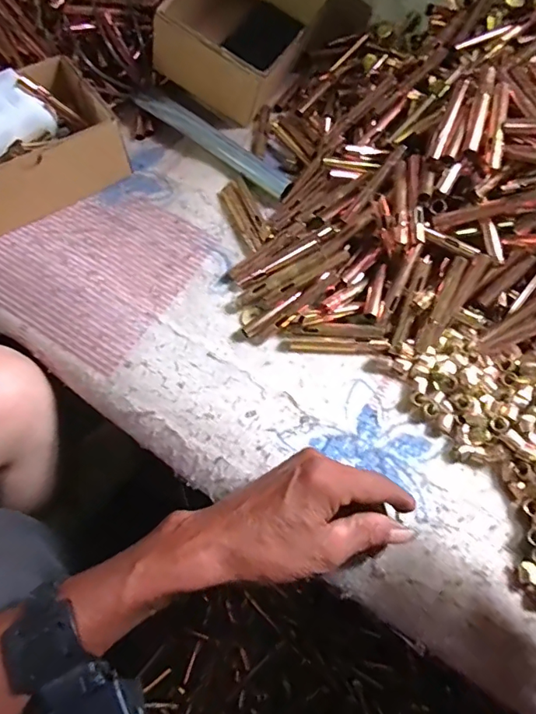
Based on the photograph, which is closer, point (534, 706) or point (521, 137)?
point (534, 706)

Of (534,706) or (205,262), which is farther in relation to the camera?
(205,262)

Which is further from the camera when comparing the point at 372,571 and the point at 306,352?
the point at 306,352

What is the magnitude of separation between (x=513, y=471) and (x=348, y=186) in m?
0.28

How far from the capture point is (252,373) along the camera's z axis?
417 mm

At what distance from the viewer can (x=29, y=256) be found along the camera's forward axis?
0.45m

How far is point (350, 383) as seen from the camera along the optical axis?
1.366ft

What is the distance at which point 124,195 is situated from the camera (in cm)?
49.4

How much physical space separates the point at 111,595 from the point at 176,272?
276 millimetres

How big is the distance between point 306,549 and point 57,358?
0.27m

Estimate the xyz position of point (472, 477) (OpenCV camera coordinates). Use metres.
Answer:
(0.154, 0.090, 0.382)

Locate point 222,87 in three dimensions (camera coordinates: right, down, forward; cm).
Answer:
(-4.9, -29.1, 50.1)

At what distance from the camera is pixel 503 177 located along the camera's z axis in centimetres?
40.3

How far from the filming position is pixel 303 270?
42.4 cm

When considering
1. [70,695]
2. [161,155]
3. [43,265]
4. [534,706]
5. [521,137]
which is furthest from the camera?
[161,155]

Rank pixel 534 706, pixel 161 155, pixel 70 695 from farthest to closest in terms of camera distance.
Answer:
1. pixel 161 155
2. pixel 534 706
3. pixel 70 695

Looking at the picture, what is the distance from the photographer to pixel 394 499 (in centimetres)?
33.3

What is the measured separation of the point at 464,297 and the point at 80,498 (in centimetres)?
63.5

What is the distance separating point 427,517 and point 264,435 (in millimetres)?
133

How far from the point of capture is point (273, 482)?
31.7 cm

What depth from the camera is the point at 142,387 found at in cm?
40.9

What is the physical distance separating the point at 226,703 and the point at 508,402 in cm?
53.6

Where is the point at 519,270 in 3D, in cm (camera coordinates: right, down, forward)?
(20.8, -7.4, 40.6)
